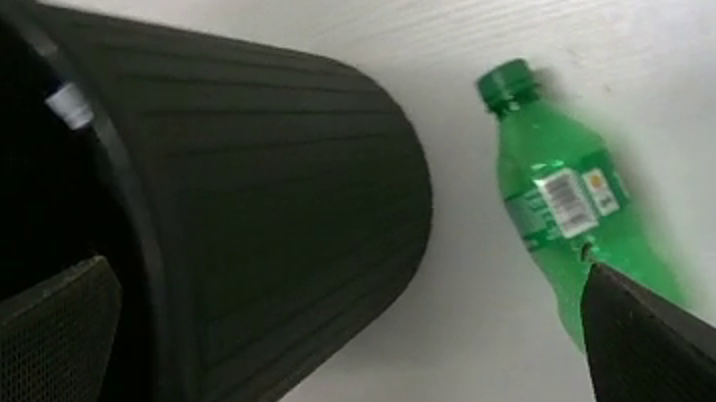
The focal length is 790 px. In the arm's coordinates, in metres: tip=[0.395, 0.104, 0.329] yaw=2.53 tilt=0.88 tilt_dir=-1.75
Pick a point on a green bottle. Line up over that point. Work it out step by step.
Green bottle: at (569, 205)
Where the gripper would land: (613, 171)
Error right in the image ≈ -0.019 m
Error up in the image ≈ -0.015 m
Image right, in the arm's axes = (cos(yaw), sin(yaw)) = (cos(2.53), sin(2.53)) = (-0.819, 0.574)
Image up, in the arm's axes = (-sin(yaw), cos(yaw)) = (-0.574, -0.819)
Move = error right × image right + error up × image up = -0.019 × (-0.819, 0.574) + (-0.015) × (-0.574, -0.819) = (0.024, 0.001) m
Goal = tip + move = (0.395, 0.104) + (0.024, 0.001) = (0.419, 0.105) m
Distance to move = √(0.024² + 0.001²) = 0.024 m
Lined up to begin with (within 0.02 m)? 0.024 ≥ 0.02, so no
